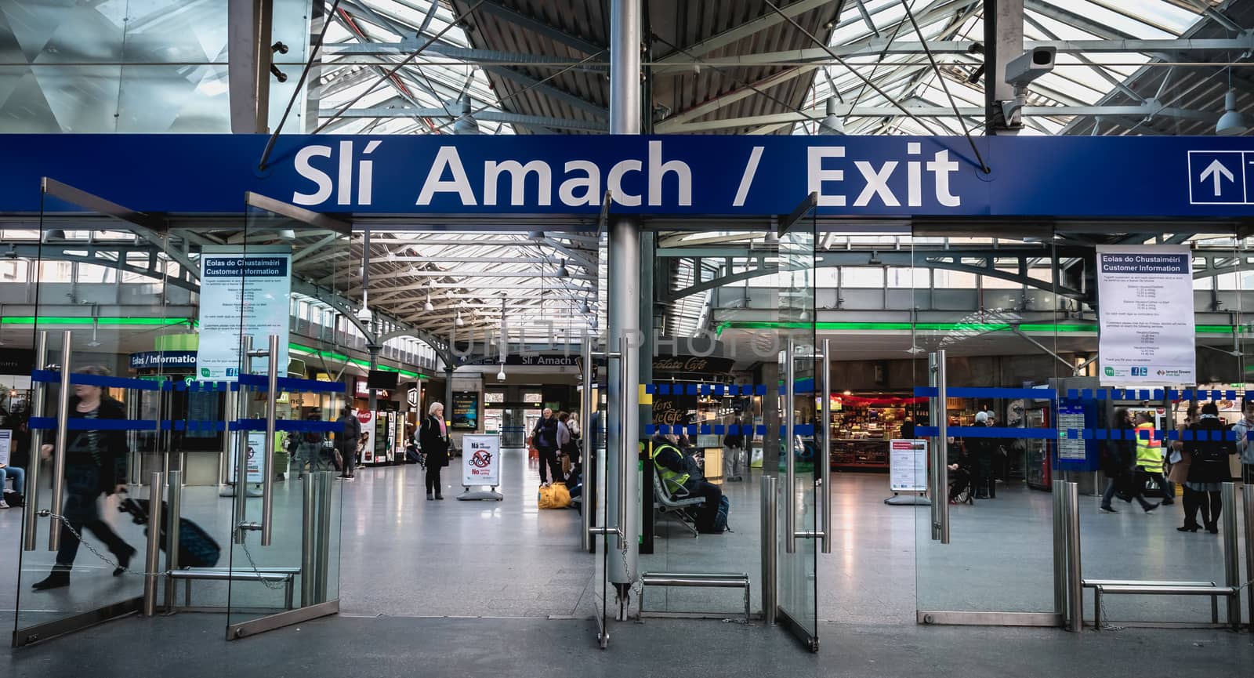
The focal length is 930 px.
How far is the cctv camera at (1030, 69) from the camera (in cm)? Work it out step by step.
Edge pixels: (1005, 81), (1056, 50)
True size ≈ 32.9 cm
Apparent size = √((1056 - 1005)² + (81 - 50)²) = 60 px
Depth = focal length × true size / apparent size = 930 × 32.9 / 60 = 509.9 cm
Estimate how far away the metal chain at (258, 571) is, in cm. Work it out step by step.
Edge pixels: (233, 567), (293, 589)
True size ≈ 33.0 cm
Apparent size = √((293 - 233)² + (589 - 567)²) = 64 px
Depth = focal length × true size / apparent size = 930 × 33.0 / 64 = 479.5 cm
